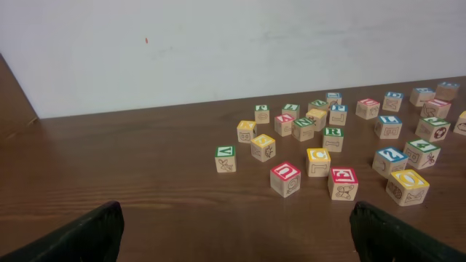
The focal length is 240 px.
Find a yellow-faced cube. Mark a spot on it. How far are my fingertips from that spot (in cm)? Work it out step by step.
Where the fingertips would meet: at (232, 215), depth ≈ 9.5 cm
Yellow-faced cube: at (406, 188), depth ≈ 27.0 cm
Forward = object depth − fingertip depth = 27.0 − 9.5 = 17.5 cm
Right of the fingertips ≈ 19.9 cm
Down from the fingertips ≈ 3.3 cm
Total distance = √(forward² + right² + down²) = √(17.5² + 19.9² + 3.3²) = 26.7 cm
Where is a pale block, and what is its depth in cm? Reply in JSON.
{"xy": [421, 151], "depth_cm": 32.2}
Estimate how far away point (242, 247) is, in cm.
26.0
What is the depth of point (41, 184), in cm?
39.2
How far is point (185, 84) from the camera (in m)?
0.599
